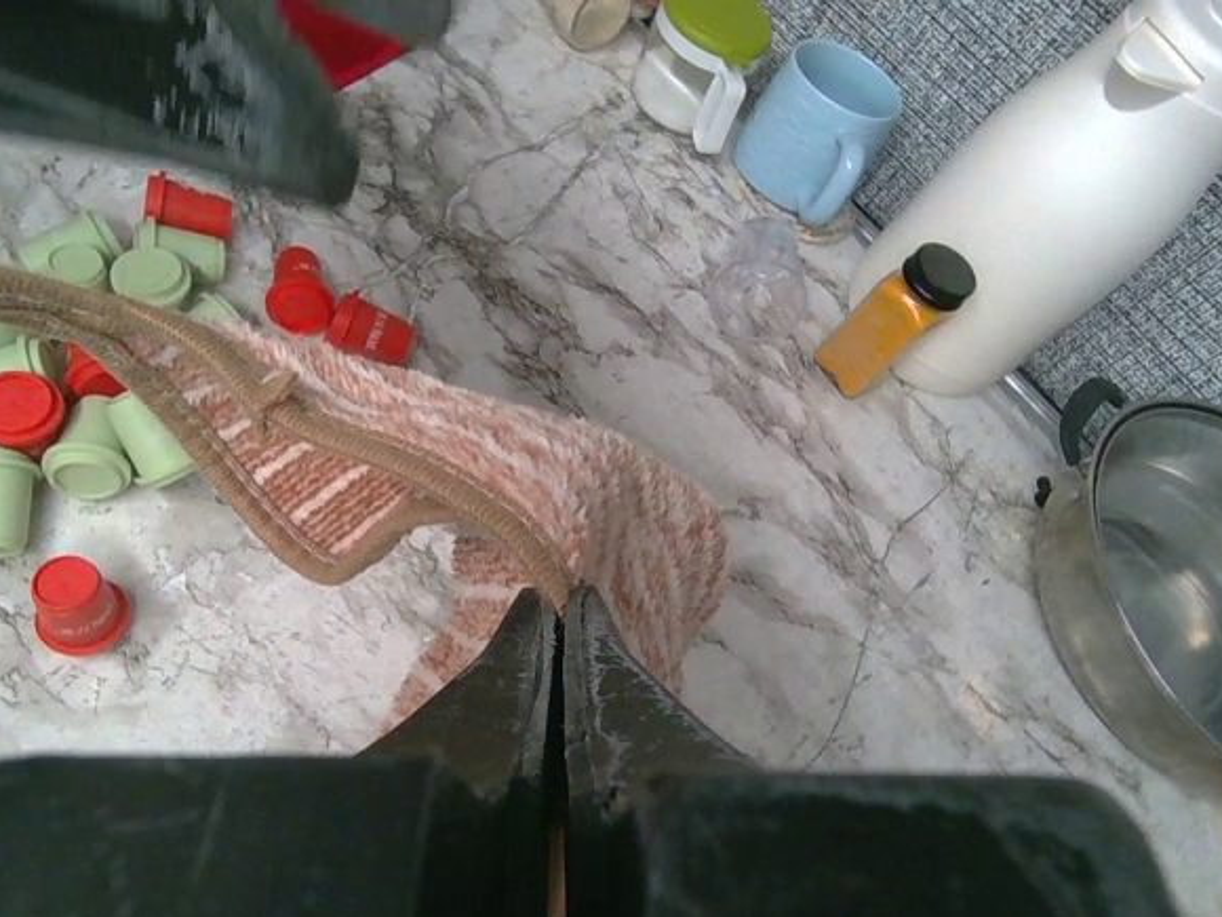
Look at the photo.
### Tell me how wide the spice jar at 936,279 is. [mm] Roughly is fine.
39mm

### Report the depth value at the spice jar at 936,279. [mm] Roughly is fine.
488mm

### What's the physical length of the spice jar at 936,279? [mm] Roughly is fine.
109mm

